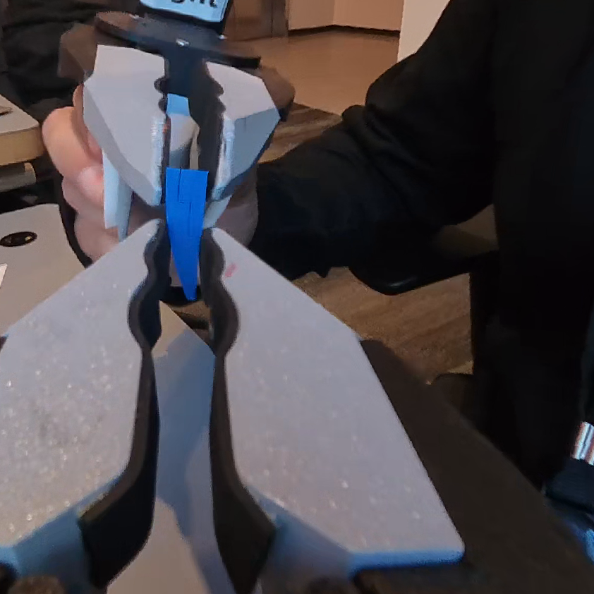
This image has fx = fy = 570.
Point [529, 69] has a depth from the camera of 29.7cm.
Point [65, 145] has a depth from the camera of 21.4cm.
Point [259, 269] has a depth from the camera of 11.4cm.
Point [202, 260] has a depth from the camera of 12.5cm.
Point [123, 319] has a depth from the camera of 9.5cm.
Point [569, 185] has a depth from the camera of 27.9cm.
